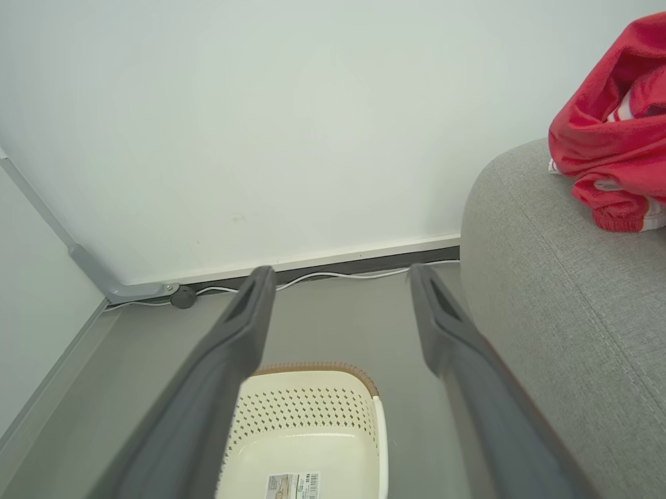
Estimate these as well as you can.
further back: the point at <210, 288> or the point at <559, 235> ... The point at <210, 288>.
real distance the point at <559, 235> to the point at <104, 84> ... 69 cm.
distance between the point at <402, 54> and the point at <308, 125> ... 19 cm.
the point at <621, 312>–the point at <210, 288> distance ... 77 cm.
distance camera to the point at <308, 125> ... 59 cm.
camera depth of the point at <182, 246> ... 76 cm.
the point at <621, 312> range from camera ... 23 cm.
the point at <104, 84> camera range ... 56 cm.
